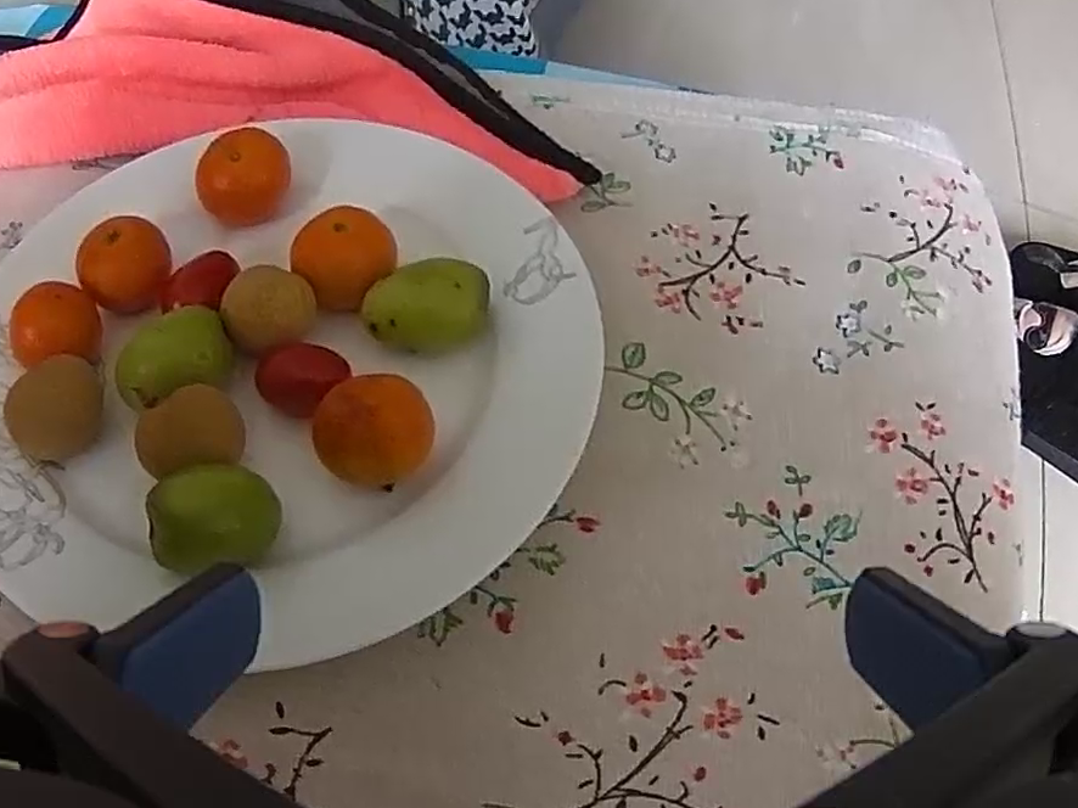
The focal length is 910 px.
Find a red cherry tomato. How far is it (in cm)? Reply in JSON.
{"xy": [296, 374], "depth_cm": 24.6}
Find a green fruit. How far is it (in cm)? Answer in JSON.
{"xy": [208, 511], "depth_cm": 20.6}
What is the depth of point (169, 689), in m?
0.096
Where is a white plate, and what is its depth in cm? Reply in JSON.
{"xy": [357, 566], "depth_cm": 22.1}
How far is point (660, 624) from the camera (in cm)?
23.0
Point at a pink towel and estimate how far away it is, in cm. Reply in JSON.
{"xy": [153, 67], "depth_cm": 32.4}
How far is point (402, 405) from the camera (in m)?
0.230
